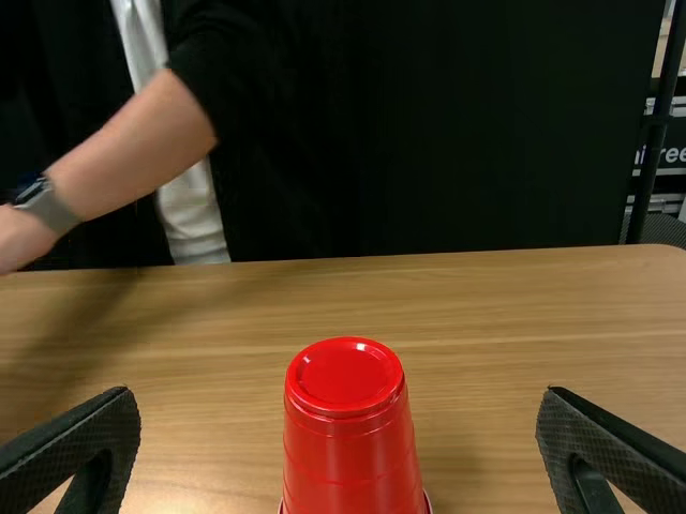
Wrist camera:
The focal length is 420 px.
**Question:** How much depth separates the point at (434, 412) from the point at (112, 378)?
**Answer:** ~68 mm

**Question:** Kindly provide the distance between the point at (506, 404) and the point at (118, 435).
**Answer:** ~323 mm

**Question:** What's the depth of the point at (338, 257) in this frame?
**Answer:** ~709 mm

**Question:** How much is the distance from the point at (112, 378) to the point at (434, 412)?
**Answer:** ~308 mm

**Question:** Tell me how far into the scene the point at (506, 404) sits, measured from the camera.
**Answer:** ~339 mm

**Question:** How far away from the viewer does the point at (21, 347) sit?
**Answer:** ~465 mm

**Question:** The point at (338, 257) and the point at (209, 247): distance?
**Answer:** ~210 mm

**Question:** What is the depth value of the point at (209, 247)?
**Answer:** ~657 mm

